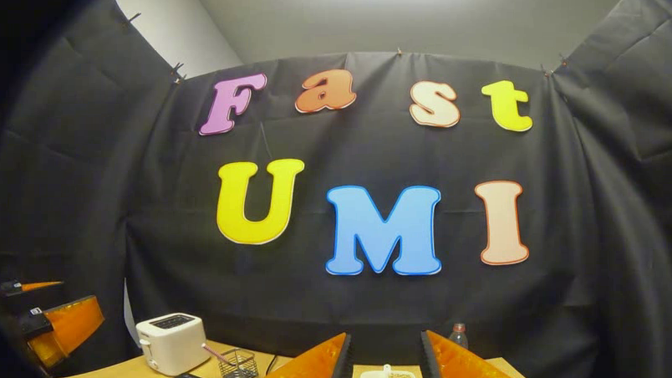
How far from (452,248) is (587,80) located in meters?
1.019

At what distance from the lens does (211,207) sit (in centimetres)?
93.9

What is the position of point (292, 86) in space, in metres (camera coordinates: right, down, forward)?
(-0.206, -0.507, 1.091)

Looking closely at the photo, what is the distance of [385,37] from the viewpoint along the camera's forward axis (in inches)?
83.76

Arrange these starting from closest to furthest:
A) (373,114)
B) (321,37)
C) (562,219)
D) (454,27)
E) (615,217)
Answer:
(615,217)
(562,219)
(373,114)
(454,27)
(321,37)

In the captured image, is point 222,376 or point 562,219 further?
point 562,219

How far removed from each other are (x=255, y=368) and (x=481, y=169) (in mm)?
998

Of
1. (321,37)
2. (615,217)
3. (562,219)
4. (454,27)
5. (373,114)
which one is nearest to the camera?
(615,217)

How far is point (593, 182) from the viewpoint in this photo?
60.2 cm

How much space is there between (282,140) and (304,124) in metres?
0.107

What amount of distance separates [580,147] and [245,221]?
1276 mm

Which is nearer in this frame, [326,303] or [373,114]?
[326,303]

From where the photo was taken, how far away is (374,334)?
2.285 ft

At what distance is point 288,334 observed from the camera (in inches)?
29.36

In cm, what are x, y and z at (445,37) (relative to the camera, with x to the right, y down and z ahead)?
(86.8, -159.5, 191.5)

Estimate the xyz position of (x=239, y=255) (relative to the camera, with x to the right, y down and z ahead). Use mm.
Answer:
(-341, 245, 863)

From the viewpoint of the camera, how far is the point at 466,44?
1.915 metres

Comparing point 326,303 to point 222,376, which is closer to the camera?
point 222,376

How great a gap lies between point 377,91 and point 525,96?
0.638m

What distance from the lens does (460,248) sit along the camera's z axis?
2.395 feet

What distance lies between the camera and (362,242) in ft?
2.612

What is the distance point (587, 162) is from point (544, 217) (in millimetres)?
310

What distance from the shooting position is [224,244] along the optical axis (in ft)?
2.910
